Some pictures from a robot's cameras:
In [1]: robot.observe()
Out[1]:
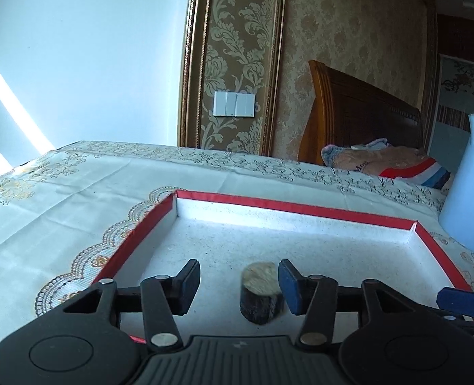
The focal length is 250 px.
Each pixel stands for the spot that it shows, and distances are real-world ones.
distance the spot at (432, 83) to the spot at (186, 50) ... 2891 millimeters.
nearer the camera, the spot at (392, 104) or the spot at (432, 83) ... The spot at (392, 104).
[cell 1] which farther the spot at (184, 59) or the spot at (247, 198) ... The spot at (184, 59).
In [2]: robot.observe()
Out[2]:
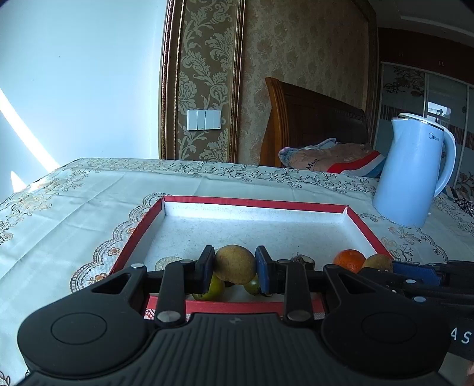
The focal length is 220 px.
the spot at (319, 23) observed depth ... 1274 millimeters.
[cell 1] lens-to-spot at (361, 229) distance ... 281 millimeters.
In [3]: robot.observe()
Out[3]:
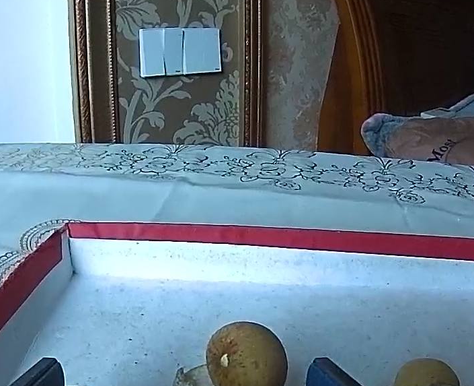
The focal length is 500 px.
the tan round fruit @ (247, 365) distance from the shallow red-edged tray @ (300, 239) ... 145 millimeters.
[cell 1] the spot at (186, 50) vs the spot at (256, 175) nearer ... The spot at (256, 175).
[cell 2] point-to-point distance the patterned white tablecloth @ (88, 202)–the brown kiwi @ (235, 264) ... 372 millimeters.
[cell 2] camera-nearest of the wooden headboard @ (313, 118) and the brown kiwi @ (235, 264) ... The brown kiwi.
